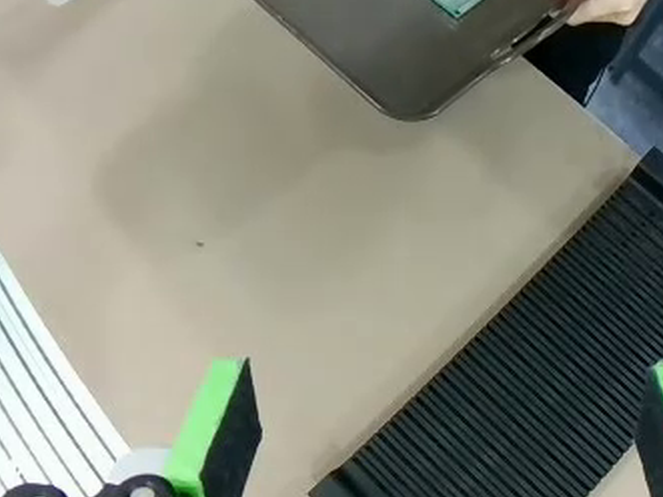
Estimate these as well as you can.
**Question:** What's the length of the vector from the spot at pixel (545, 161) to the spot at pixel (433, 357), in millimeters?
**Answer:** Just about 243 mm.

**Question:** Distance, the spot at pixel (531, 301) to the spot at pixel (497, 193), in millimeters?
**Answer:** My estimate is 127 mm.

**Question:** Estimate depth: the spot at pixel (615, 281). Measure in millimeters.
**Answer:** Roughly 667 mm.

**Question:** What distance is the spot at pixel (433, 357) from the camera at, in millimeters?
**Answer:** Its depth is about 681 mm.

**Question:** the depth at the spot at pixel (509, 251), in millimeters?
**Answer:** Maybe 708 mm.

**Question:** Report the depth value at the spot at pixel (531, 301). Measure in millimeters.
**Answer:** Looks like 669 mm.

